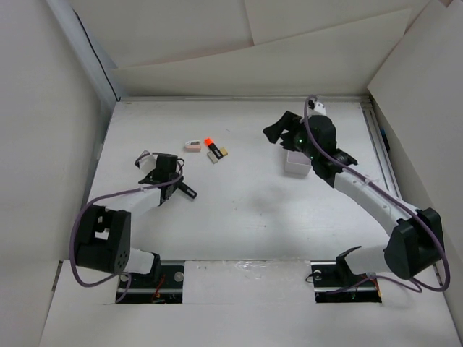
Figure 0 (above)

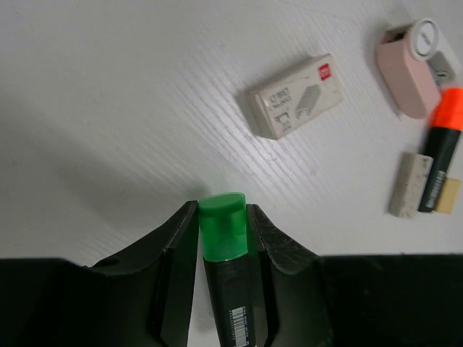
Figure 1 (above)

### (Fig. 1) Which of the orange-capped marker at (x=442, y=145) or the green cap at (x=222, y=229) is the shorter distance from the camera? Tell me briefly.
The green cap, by the look of it.

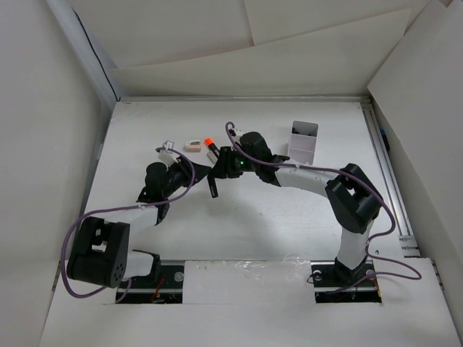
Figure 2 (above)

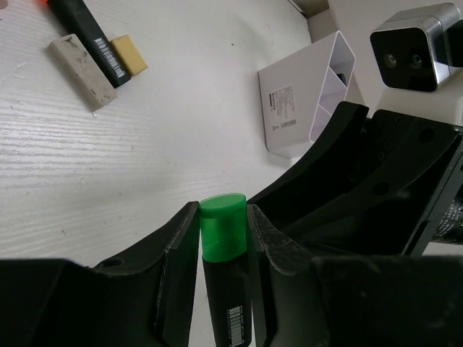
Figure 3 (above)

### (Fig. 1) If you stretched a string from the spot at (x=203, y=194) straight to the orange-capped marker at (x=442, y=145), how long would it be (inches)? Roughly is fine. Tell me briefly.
Looks like 8 in.

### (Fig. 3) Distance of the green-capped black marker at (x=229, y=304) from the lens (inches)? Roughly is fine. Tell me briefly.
Roughly 6 in.

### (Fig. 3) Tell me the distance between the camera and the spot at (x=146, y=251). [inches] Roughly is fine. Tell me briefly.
Depth: 3 in.

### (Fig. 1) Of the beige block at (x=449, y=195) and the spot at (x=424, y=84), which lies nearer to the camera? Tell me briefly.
The spot at (x=424, y=84) is closer to the camera.

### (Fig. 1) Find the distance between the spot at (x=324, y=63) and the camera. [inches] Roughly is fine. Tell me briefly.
Close to 7 in.

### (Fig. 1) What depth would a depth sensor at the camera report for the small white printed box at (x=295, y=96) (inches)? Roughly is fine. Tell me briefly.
About 6 in.

